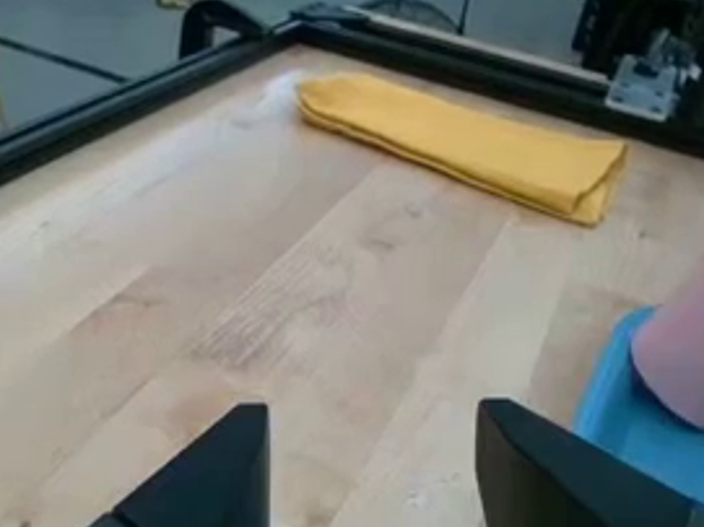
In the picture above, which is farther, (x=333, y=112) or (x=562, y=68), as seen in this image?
(x=562, y=68)

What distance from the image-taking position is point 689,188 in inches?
26.12

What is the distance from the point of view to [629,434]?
378mm

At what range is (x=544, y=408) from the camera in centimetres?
38.8

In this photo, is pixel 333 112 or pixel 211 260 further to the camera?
pixel 333 112

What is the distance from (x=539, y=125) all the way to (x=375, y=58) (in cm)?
17.3

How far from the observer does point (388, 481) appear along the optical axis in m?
0.327

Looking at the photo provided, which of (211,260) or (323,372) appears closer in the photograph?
(323,372)

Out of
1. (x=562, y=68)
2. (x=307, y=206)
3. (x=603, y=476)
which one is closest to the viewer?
(x=603, y=476)

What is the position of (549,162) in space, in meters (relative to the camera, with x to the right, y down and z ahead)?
(0.141, -0.073, 0.621)

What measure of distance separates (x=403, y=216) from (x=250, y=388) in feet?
0.679

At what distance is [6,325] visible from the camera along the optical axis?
1.184 feet

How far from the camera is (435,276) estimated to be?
0.474m

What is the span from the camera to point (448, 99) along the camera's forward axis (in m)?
0.756

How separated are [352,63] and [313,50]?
41 mm

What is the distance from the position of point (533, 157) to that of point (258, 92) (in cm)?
22.2

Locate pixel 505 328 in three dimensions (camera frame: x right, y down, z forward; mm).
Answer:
(78, 34, 442)

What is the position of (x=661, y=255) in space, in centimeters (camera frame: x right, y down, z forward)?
(19.6, -0.5, 55.3)

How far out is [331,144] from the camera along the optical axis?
61.3cm

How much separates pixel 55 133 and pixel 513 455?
47.6 cm

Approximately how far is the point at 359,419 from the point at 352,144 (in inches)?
12.01

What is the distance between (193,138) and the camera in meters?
0.576

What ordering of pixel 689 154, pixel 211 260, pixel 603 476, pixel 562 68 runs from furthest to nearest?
pixel 562 68, pixel 689 154, pixel 211 260, pixel 603 476
